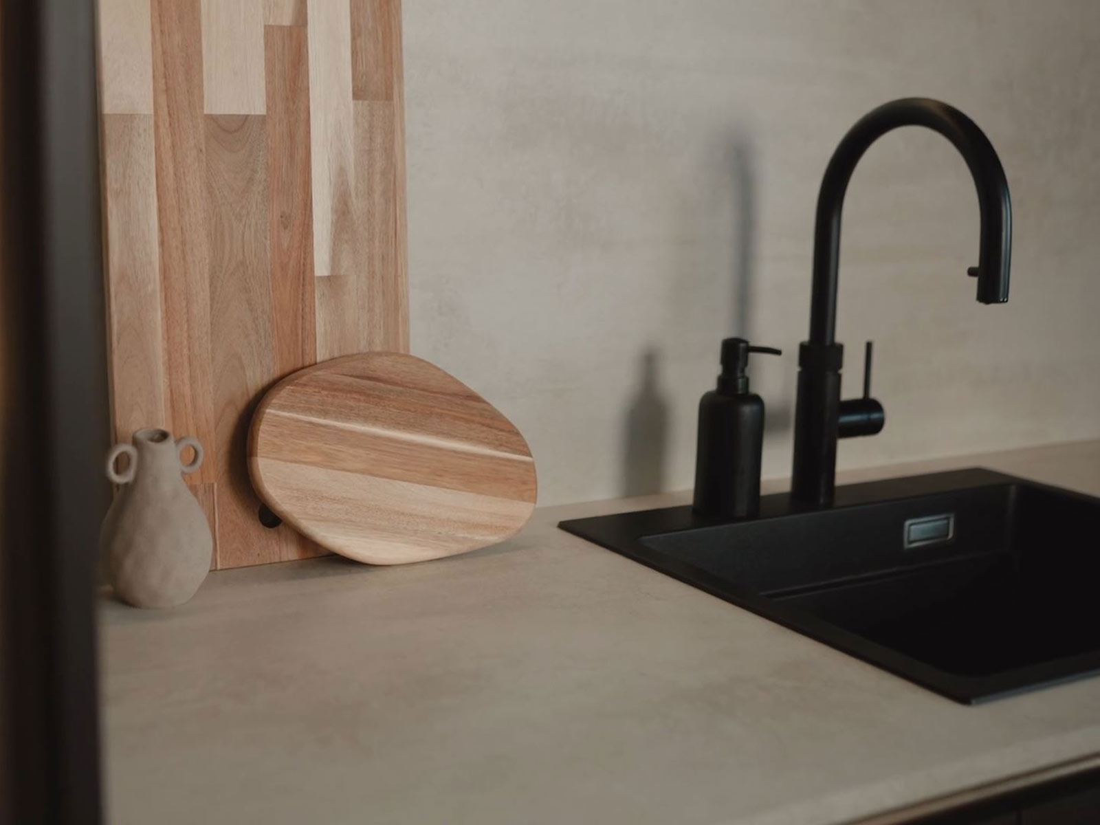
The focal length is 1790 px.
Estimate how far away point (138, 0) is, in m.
1.548
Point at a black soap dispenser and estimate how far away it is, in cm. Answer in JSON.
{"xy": [729, 439], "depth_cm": 182.0}
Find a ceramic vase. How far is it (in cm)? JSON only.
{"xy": [154, 524], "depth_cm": 152.1}
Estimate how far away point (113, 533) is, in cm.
152.8
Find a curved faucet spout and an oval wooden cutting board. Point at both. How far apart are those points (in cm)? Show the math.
Curved faucet spout: at (828, 253), depth ≈ 187.9 cm
Oval wooden cutting board: at (390, 460), depth ≈ 165.0 cm
Gap across the image ≈ 48.7 cm
Depth gap = 187.9 - 165.0 = 22.9 cm
Straight-line distance = sqrt(gap across the image^2 + depth gap^2) = sqrt(48.7^2 + 22.9^2) = 53.8 cm
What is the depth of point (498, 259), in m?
1.815
